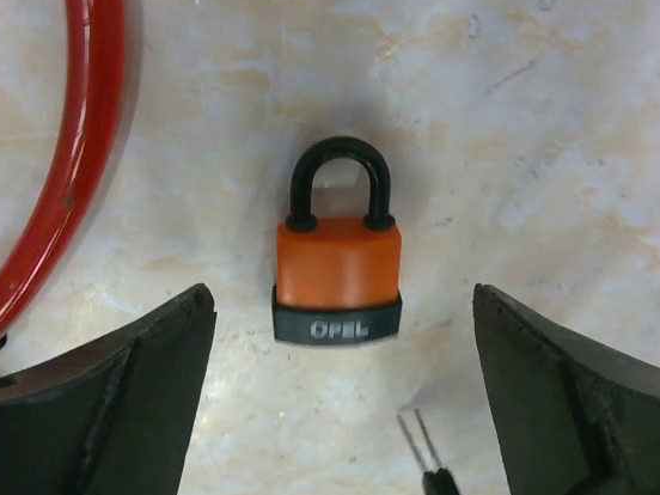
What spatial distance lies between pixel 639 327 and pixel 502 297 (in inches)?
6.13

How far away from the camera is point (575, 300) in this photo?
0.706 feet

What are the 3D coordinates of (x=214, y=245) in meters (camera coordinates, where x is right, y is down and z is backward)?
(-0.040, -0.001, -0.164)

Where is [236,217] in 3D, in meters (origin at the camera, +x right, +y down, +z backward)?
(-0.032, -0.010, -0.159)

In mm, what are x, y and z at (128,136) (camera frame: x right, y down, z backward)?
(-59, -33, -138)

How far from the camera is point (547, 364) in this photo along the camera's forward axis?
0.306 feet

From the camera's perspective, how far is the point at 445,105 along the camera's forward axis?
0.150 m

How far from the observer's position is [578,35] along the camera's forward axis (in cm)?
14.5

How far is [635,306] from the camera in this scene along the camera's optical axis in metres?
0.226

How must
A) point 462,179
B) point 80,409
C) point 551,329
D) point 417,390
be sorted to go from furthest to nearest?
point 417,390 → point 462,179 → point 551,329 → point 80,409

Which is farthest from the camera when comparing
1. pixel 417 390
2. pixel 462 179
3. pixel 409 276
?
pixel 417 390

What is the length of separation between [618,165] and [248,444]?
20.4 centimetres

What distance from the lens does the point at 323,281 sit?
15.4cm

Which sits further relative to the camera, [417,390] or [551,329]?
[417,390]

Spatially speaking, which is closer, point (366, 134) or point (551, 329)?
point (551, 329)

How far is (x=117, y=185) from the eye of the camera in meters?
0.145

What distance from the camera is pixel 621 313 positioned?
0.227 metres

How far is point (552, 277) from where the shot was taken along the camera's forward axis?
20.4cm

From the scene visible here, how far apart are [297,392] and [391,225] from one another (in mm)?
100

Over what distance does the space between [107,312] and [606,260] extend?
0.208 meters

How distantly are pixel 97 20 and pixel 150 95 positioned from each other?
0.023 m

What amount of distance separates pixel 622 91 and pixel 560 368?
0.121m
